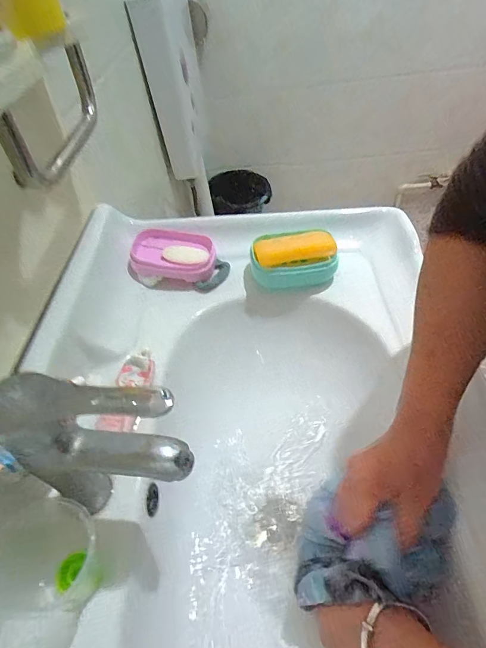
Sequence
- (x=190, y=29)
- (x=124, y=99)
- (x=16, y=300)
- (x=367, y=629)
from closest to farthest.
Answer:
(x=367, y=629), (x=16, y=300), (x=124, y=99), (x=190, y=29)

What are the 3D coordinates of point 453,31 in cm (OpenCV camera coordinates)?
(74.5, -103.6, 131.9)

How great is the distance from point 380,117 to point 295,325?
1373 millimetres

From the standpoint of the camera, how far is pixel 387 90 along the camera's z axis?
4.714ft

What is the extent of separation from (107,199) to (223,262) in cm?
72.3

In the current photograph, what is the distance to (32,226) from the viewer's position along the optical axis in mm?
561

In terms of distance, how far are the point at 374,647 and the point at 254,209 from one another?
151.3cm

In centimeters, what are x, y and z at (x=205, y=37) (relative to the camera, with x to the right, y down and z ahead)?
(-12.7, -96.4, 125.3)

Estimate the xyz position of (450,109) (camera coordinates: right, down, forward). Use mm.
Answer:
(833, -862, 1496)

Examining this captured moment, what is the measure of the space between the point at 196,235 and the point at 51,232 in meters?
0.22

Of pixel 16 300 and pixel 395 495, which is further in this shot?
pixel 16 300

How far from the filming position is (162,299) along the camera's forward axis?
53.4 cm

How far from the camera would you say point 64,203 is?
0.54 meters

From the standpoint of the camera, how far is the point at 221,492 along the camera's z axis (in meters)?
0.46

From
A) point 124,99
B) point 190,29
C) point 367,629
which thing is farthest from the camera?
point 190,29

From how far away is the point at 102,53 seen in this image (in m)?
0.65

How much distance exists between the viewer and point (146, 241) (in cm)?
56.3

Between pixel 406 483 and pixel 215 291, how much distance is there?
1.105ft

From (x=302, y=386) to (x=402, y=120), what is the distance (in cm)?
147.8

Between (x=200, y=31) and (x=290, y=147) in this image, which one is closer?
(x=200, y=31)

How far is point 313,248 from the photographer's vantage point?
504 millimetres

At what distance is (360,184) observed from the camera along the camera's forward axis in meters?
1.68

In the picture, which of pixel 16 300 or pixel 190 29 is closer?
pixel 16 300
